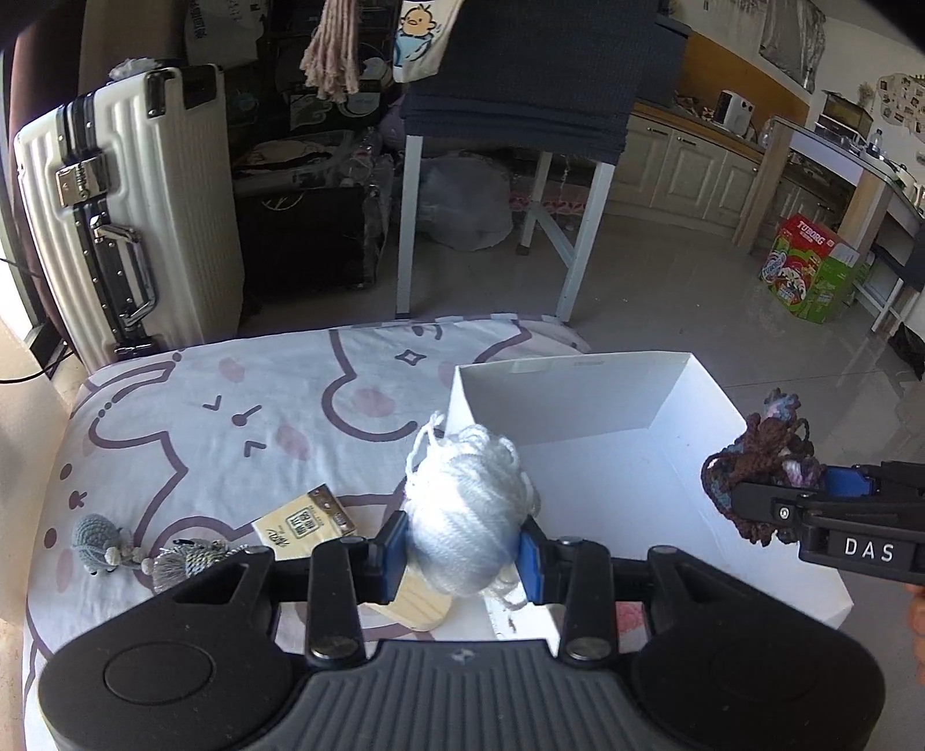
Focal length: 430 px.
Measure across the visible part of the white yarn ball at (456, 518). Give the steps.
True size ≈ 5.3 cm
Edges: (427, 581), (495, 435)
Apparent size = √((495 - 427)² + (581 - 435)²) = 161 px
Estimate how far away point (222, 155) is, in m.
0.532
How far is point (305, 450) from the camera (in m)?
0.400
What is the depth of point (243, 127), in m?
0.874
